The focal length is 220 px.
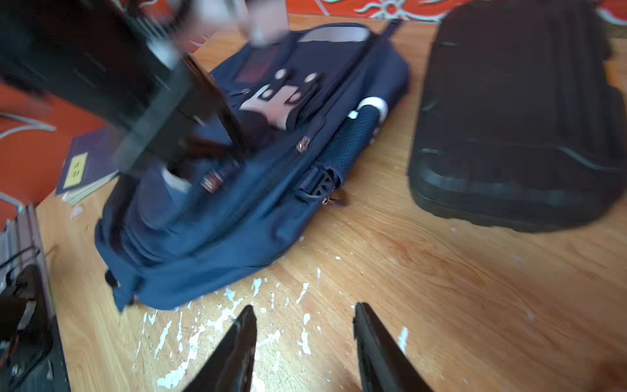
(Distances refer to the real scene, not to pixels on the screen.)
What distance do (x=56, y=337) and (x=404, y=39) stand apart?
698 millimetres

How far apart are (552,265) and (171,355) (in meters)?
0.393

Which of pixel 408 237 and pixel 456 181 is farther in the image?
pixel 408 237

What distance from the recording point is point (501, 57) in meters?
0.215

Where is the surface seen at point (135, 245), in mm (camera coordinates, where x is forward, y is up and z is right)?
(251, -61, -194)

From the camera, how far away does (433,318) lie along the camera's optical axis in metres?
0.197

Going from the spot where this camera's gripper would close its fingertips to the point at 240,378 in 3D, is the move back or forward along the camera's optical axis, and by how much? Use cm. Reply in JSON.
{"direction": "back", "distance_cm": 2.1}

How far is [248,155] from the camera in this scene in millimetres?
224

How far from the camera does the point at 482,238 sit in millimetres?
212

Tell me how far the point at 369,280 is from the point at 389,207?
0.080m

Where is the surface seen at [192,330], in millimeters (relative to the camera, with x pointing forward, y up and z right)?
(262, -158, -135)

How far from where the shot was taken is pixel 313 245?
0.859 ft

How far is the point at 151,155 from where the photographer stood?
0.127 m

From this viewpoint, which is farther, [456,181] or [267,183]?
[267,183]

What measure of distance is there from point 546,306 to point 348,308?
159 mm

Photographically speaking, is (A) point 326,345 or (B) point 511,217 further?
(A) point 326,345

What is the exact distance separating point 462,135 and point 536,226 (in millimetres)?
92

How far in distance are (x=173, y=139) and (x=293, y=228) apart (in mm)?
122

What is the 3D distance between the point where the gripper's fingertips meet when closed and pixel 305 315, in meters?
0.155

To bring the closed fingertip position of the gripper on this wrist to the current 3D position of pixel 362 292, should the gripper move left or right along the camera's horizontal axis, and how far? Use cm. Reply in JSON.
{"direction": "right", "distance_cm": 5.9}

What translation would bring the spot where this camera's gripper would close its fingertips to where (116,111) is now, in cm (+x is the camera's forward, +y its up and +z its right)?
(3.0, 9.2, -10.6)

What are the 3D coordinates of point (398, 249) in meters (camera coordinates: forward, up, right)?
(0.230, -0.059, 0.098)

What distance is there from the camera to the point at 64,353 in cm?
30.4

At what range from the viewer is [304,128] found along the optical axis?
243 millimetres

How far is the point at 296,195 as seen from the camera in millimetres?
223
